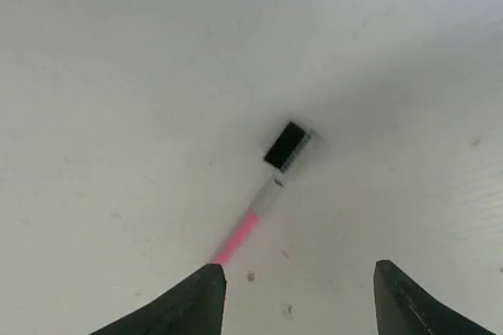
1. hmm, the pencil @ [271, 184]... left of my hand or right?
left
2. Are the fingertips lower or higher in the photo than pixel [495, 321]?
higher
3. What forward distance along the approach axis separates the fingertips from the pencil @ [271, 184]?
76mm
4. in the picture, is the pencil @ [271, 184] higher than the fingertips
yes
